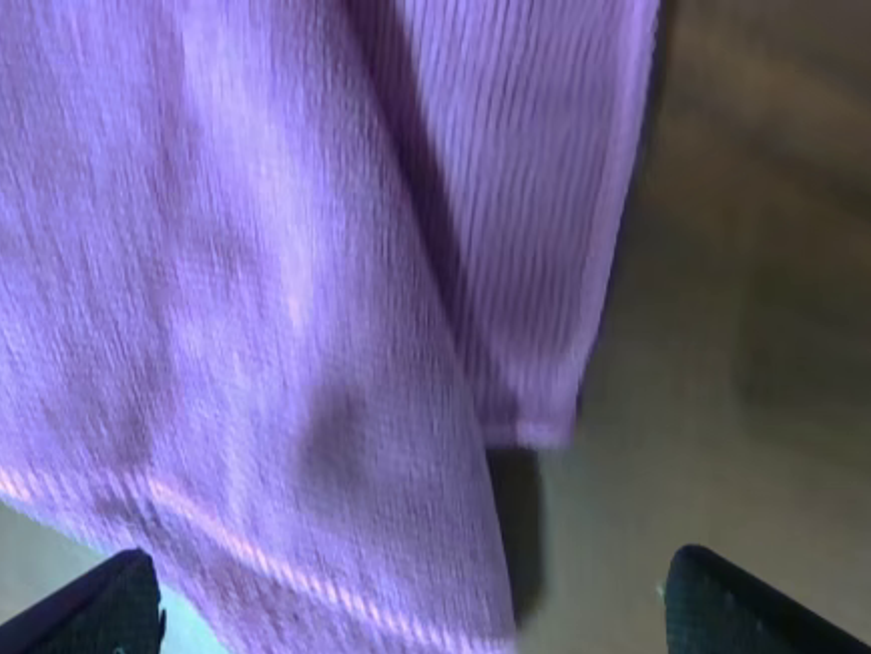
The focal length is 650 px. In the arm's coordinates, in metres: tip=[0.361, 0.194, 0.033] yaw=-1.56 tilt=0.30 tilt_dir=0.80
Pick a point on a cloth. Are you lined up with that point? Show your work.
Cloth: at (193, 239)
Where the gripper would land: (440, 501)
Error right in the picture ≈ -0.051 m
Error up in the picture ≈ 0.050 m
Picture right, in the arm's axes = (cos(yaw), sin(yaw)) = (cos(-1.56), sin(-1.56)) = (0.011, -1.000)
Picture up, in the arm's axes = (-sin(yaw), cos(yaw)) = (1.000, 0.011)
Move = error right × picture right + error up × picture up = -0.051 × (0.011, -1.000) + 0.050 × (1.000, 0.011) = (0.049, 0.052) m
New position = tip + move = (0.361, 0.194) + (0.049, 0.052) = (0.410, 0.246) m
Distance to move = √(0.049² + 0.052²) = 0.071 m
Lined up (within 0.02 m)? 0.071 ≥ 0.02, so no
